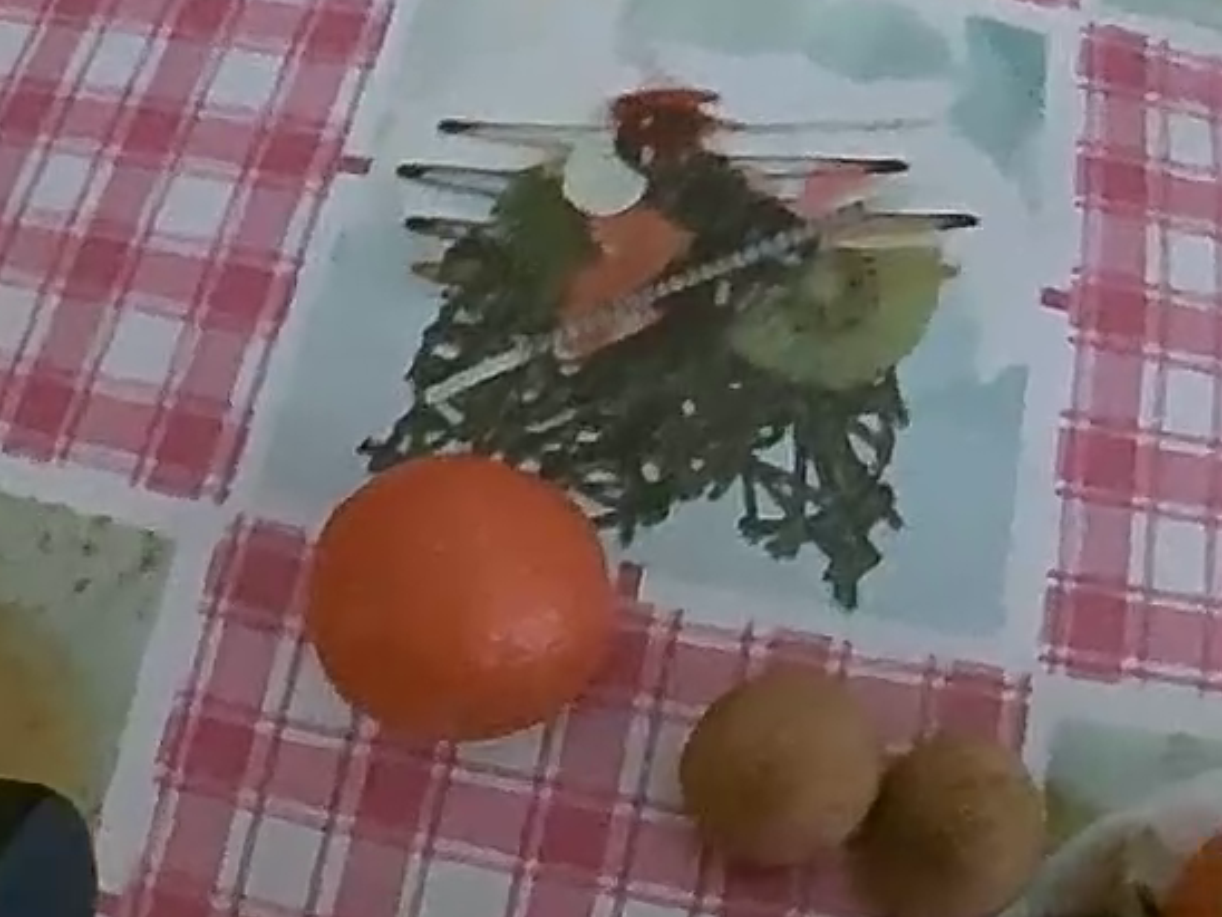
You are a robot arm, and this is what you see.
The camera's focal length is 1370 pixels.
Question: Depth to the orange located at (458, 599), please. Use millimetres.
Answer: Approx. 161 mm

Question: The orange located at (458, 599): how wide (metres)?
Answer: Approx. 0.038 m

